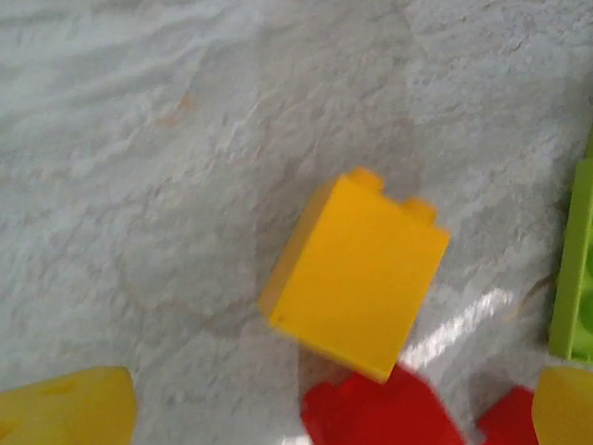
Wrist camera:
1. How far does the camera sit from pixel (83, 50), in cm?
13.5 centimetres.
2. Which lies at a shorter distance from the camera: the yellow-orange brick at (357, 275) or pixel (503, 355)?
The yellow-orange brick at (357, 275).
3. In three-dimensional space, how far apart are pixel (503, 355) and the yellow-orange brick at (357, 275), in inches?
2.8 inches.
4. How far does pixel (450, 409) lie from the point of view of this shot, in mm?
147 millimetres.
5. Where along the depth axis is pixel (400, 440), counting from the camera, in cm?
11.1 centimetres.
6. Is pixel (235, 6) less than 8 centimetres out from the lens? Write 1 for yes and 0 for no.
0
